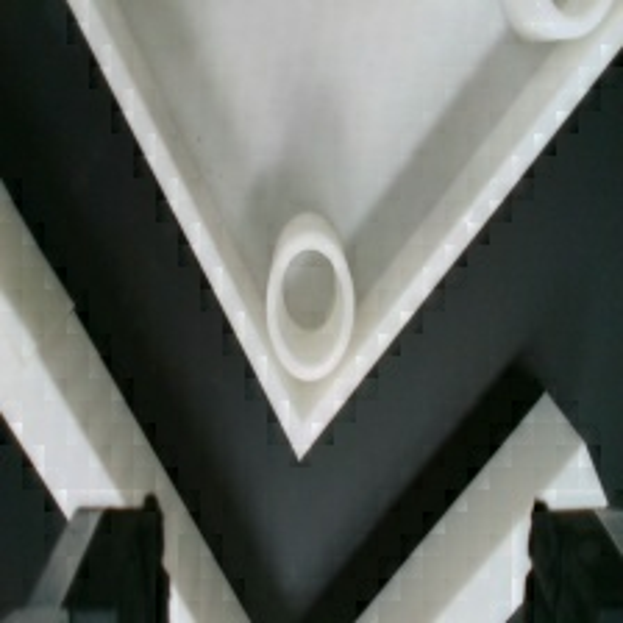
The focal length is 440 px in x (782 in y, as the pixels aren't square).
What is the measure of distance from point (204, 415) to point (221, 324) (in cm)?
2.6

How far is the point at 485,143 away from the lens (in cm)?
17.8

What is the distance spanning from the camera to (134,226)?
0.18 meters

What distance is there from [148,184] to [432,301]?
0.12 metres

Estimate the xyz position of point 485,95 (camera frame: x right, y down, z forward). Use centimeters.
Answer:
(6.8, -4.8, 17.7)

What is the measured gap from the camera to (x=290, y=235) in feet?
0.55

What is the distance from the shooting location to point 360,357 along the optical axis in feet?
0.54

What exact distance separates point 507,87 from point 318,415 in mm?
105

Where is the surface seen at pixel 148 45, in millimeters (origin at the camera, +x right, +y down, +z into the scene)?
(-64, -56, 168)

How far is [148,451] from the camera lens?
0.627ft

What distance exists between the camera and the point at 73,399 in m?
0.17

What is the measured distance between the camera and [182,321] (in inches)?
7.55

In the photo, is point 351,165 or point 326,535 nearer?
point 351,165

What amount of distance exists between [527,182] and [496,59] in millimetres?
34

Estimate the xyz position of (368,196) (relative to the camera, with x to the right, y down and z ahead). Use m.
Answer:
(0.022, -0.026, 0.184)

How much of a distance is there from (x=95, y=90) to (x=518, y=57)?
0.17 metres

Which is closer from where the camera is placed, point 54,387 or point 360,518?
point 54,387

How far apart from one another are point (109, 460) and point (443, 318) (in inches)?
5.66

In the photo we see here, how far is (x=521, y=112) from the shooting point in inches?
6.50

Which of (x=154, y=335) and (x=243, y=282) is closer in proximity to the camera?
(x=243, y=282)

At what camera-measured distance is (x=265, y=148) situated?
0.18 meters
